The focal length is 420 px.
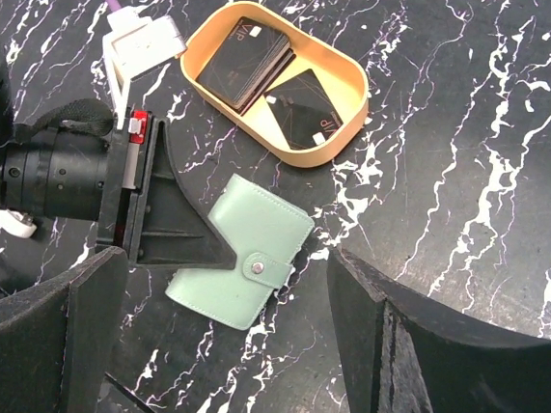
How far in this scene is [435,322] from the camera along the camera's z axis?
7.9 centimetres

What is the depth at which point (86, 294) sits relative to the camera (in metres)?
0.106

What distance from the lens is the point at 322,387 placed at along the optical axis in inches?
13.15

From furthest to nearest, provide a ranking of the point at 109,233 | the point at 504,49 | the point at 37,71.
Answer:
the point at 37,71, the point at 504,49, the point at 109,233

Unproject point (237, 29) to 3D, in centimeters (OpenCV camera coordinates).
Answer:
(-3.9, -18.1, 42.6)

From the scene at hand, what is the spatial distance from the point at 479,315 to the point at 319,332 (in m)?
0.121

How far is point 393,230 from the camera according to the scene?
356 mm

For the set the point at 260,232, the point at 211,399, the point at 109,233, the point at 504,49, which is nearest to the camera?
the point at 109,233

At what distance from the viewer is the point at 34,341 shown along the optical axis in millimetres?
79

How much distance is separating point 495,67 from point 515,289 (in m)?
0.192

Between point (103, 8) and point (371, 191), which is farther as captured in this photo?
point (103, 8)

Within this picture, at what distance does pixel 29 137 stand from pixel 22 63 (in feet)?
1.271

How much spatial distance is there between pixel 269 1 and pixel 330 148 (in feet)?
0.698

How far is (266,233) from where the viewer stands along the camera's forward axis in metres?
0.315

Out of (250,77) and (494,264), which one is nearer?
(494,264)

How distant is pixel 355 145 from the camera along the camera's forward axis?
38.7cm

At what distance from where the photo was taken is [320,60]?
1.324 ft

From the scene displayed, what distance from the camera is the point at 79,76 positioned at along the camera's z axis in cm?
50.1

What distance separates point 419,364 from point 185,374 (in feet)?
1.082

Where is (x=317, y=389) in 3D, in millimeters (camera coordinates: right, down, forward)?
(33, 145, 334)

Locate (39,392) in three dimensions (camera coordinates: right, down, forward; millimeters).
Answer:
(-48, 37, 80)

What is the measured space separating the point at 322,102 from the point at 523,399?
1.208 ft
